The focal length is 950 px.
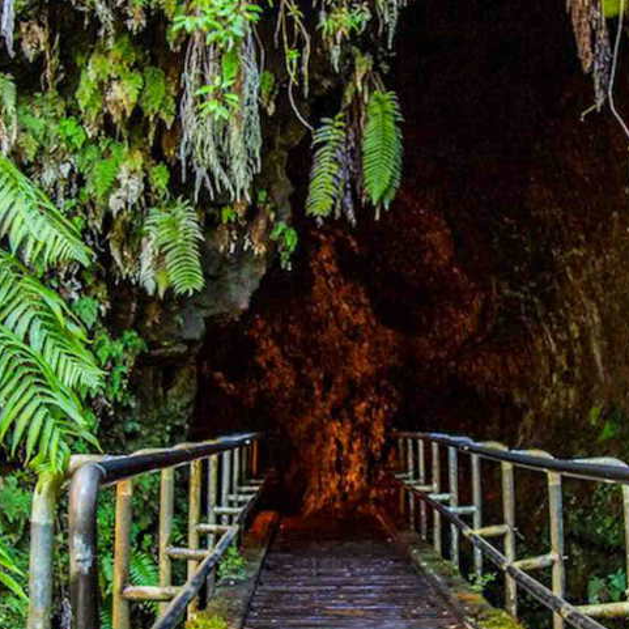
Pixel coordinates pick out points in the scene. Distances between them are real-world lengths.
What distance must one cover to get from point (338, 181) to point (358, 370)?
9.85 m

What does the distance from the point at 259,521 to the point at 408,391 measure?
562 centimetres

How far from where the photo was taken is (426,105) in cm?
979

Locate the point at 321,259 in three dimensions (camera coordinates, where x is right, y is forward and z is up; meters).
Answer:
(0.12, 15.64, 0.89)

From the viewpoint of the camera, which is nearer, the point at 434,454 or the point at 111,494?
the point at 111,494

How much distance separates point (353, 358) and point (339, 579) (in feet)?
31.3

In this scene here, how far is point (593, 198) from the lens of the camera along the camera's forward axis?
28.3 ft

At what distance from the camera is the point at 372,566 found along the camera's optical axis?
7.85 metres

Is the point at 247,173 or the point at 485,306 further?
the point at 485,306

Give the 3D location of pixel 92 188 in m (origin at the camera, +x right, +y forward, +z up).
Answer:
(-1.46, 6.42, 0.82)

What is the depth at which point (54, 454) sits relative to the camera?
313 cm

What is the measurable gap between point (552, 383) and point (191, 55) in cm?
582

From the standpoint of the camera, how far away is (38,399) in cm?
327

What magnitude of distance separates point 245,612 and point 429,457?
7.26 m

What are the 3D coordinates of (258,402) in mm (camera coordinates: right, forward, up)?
(-920, 15835, -1462)

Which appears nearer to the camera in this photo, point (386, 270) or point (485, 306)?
point (485, 306)

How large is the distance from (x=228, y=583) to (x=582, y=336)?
15.5ft

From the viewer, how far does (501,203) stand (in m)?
10.7

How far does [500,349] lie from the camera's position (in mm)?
12084

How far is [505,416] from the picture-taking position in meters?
11.9

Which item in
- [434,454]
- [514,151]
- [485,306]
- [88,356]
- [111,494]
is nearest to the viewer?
[88,356]

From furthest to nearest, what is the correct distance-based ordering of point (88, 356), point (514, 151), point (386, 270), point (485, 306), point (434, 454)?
1. point (386, 270)
2. point (485, 306)
3. point (514, 151)
4. point (434, 454)
5. point (88, 356)

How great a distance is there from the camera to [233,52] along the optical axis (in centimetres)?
621
